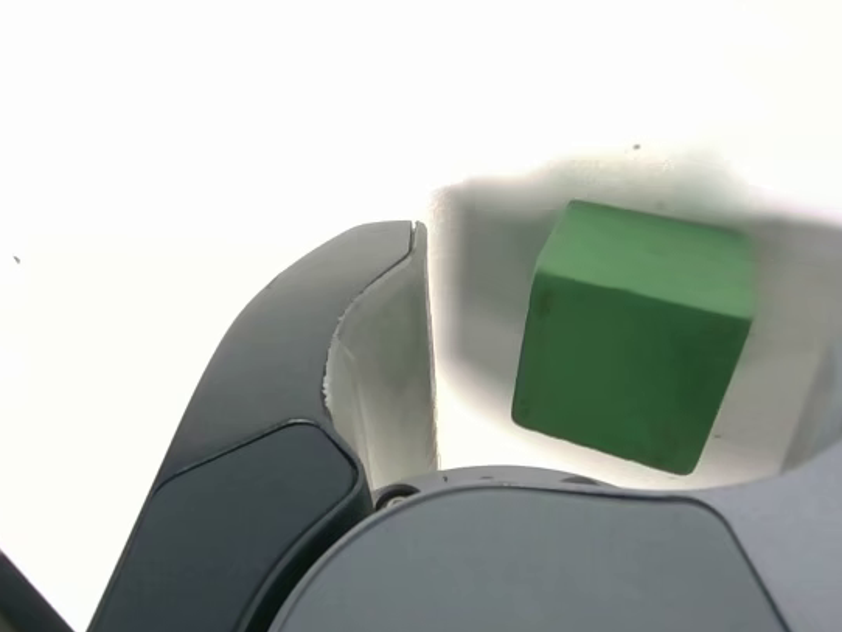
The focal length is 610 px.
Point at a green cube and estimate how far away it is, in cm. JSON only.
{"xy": [640, 298], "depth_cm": 11.2}
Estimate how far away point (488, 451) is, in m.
0.194
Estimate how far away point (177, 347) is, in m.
0.231
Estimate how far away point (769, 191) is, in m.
0.126
